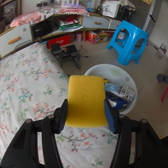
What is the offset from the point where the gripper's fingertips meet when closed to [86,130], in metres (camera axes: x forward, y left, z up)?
(0.011, -0.002, -0.065)

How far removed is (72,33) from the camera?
86.1 centimetres

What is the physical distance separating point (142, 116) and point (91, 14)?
3.814ft

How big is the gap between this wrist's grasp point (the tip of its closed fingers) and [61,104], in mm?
68

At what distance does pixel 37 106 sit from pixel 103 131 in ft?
0.517

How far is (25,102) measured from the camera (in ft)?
0.516

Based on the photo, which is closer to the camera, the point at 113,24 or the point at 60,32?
the point at 60,32

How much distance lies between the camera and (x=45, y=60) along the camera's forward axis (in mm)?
242

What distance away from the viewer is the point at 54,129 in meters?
0.065

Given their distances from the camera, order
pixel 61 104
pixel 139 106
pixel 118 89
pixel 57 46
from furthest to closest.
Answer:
pixel 57 46 > pixel 139 106 > pixel 118 89 > pixel 61 104

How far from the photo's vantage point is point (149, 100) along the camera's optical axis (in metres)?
0.578

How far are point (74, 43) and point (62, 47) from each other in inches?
7.49

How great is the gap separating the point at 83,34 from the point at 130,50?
62.2cm

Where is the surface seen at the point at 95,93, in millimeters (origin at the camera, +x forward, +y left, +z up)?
(119, -18, -14)

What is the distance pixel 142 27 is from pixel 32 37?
1.727 metres

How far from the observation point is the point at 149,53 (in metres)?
1.284

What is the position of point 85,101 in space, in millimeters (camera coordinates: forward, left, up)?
(110, -2, -25)

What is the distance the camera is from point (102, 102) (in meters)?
0.112

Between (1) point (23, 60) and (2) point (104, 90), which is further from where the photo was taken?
(1) point (23, 60)

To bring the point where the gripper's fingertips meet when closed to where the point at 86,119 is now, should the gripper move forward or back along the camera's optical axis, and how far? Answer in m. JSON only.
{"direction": "back", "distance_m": 0.032}

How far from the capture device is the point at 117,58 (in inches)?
32.52

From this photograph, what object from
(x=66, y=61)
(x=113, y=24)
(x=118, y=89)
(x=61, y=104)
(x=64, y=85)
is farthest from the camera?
(x=113, y=24)

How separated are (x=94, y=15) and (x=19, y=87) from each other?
3.379ft

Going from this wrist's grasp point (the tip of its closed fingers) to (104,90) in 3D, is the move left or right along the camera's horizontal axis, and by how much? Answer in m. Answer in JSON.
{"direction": "right", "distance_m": 0.029}

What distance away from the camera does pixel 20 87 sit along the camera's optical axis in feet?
0.578

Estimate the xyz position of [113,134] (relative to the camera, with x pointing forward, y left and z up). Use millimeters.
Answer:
(140, -63, -112)
